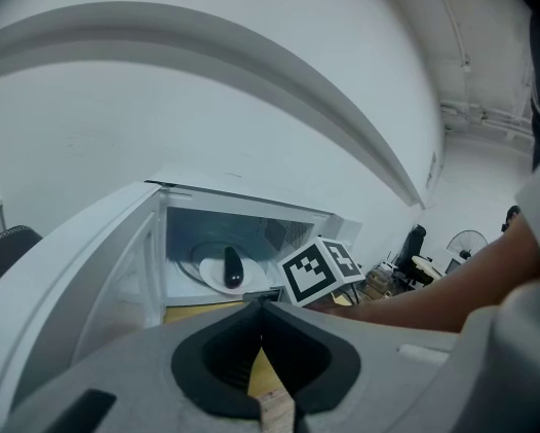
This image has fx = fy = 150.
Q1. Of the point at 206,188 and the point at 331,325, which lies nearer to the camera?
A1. The point at 331,325.

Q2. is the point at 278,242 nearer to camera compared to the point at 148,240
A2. No.

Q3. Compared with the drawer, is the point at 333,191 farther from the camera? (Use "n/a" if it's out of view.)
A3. n/a

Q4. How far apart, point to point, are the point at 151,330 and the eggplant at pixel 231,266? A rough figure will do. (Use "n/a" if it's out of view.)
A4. 306 mm.

